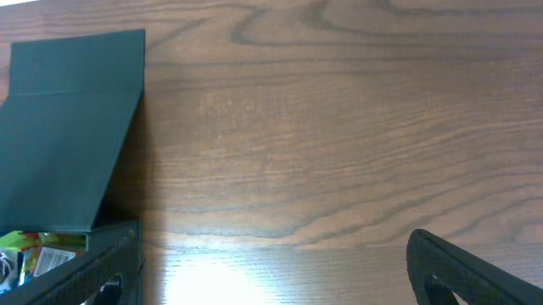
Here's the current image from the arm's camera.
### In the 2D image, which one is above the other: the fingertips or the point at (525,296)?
The fingertips.

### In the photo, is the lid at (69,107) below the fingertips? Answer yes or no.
No.

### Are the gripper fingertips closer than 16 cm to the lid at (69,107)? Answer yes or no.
No.

